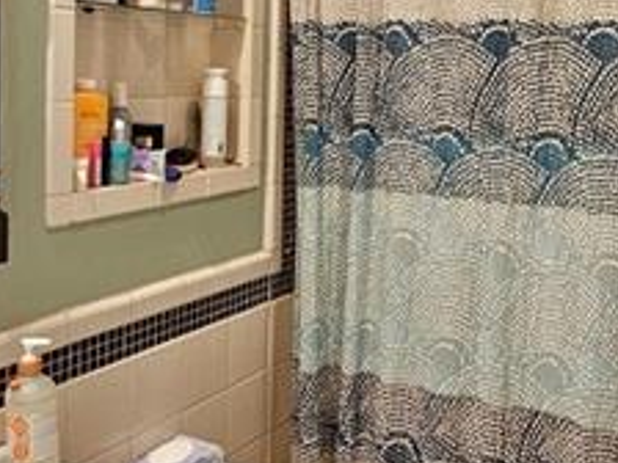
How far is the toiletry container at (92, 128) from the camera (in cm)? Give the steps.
Edge pixels: (90, 80), (90, 189)
True span ≈ 19.8 cm
Apparent span = 189 - 80 = 109 px
Focal length ≈ 860 px
Distance = focal length × true span / apparent span = 860 × 19.8 / 109 = 156.2 cm
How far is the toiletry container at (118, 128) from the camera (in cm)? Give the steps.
Edge pixels: (121, 83), (117, 185)
True span ≈ 19.3 cm
Apparent span = √((121 - 117)² + (185 - 83)²) = 102 px
Distance = focal length × true span / apparent span = 860 × 19.3 / 102 = 162.7 cm
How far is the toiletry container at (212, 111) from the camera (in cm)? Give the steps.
Edge pixels: (214, 67), (214, 167)
True span ≈ 21.6 cm
Apparent span = 167 - 67 = 100 px
Distance = focal length × true span / apparent span = 860 × 21.6 / 100 = 185.8 cm
